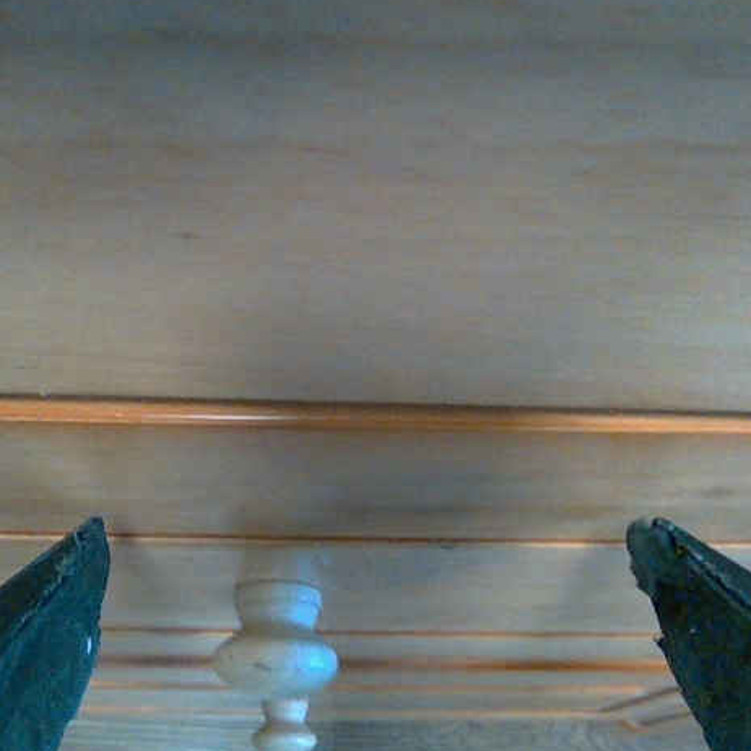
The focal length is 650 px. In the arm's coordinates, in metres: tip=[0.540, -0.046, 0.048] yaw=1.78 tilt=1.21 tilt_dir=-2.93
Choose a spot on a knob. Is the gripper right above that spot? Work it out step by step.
Knob: pixel (277, 657)
Spot straight below the gripper: (362, 534)
Error right in the image: about -0.014 m
Error up in the image: about -0.008 m
Image right, in the arm's axes = (cos(yaw), sin(yaw)) = (cos(1.78), sin(1.78)) = (-0.208, 0.978)
Image up, in the arm's axes = (-sin(yaw), cos(yaw)) = (-0.978, -0.208)
Move = error right * image right + error up * image up = -0.014 * (-0.208, 0.978) + (-0.008) * (-0.978, -0.208) = (0.011, -0.012) m
New position = tip + move = (0.540, -0.046) + (0.011, -0.012) = (0.551, -0.058) m
Distance to move = sqrt(0.011^2 + (-0.012)^2) = 0.016 m
Lined up (within 0.02 m)? 0.016 < 0.02, so yes
